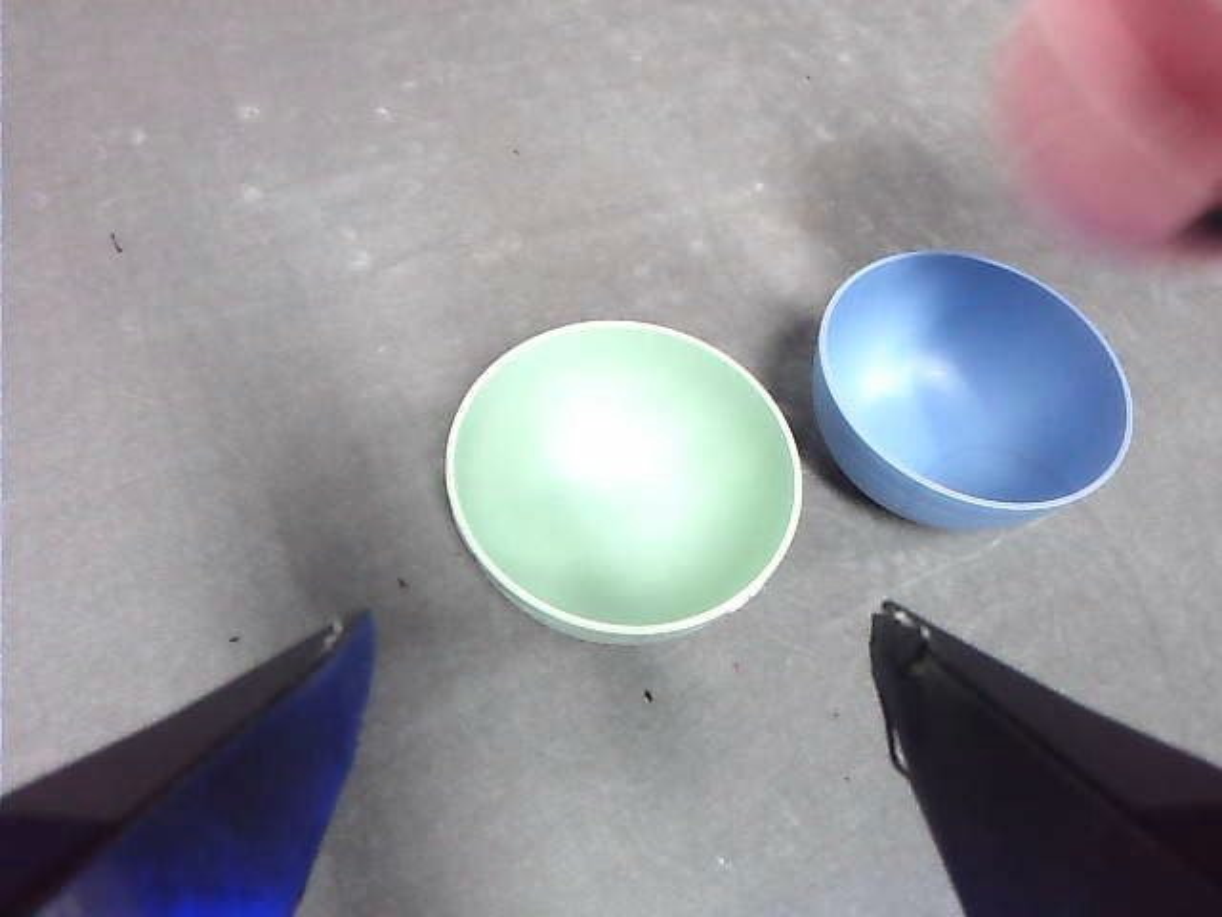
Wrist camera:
Q: Width across the blue bowl at column 976, row 394, please. Answer in cm. No need to be exact.
A: 14 cm.
Q: Between the green bowl at column 623, row 478 and the blue bowl at column 976, row 394, how far is it? Answer in cm. No need to be exact.
A: 20 cm.
Q: Estimate the camera's range to the blue bowl at column 976, row 394. Answer in cm. No need to be exact.
A: 47 cm.
